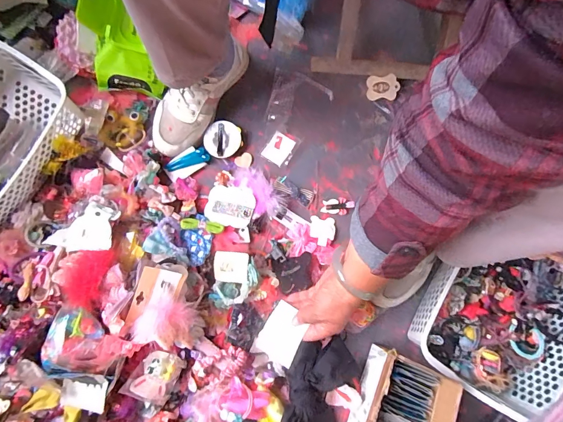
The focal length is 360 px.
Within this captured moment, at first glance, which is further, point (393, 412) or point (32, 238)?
point (32, 238)

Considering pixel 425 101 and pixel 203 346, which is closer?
pixel 425 101

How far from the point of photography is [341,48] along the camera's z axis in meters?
0.642

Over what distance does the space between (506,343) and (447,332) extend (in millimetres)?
80

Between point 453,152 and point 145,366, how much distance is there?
1.499ft

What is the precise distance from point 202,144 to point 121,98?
0.153m

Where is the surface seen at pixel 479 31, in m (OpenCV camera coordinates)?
(0.105, -0.095, 0.194)

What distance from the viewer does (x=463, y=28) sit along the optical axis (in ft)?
0.716

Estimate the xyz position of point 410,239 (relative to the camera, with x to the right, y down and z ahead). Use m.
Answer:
(0.121, 0.027, 0.341)

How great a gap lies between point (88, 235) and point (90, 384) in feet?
0.663

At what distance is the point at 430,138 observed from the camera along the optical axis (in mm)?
274

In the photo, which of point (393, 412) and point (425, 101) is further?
point (393, 412)

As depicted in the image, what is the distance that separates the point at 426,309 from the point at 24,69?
75.7 centimetres

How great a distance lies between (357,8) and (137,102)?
40.7 cm

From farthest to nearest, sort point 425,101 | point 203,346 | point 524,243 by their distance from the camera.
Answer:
point 203,346, point 524,243, point 425,101

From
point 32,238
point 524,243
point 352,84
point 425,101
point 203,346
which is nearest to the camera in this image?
point 425,101

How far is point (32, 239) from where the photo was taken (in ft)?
1.858

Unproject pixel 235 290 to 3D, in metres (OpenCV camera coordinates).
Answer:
(-0.072, 0.124, 0.559)

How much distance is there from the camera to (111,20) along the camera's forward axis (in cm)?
54.1

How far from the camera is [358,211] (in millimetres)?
395

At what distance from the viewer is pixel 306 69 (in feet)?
2.181

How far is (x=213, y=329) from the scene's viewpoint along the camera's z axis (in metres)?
0.545

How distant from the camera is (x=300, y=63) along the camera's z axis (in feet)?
2.179
